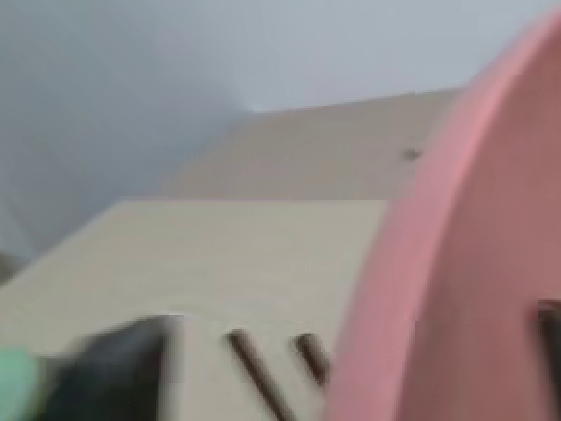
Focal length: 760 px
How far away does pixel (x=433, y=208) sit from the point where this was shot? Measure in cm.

Roughly 9.1 centimeters

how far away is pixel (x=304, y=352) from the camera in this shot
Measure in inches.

Roughly 10.6 inches

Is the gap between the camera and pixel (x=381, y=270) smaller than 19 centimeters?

Yes

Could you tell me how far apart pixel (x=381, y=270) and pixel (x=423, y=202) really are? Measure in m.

Roughly 0.010 meters

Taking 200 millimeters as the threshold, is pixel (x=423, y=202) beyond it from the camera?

No

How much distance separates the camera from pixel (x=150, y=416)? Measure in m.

Roughly 0.087 meters

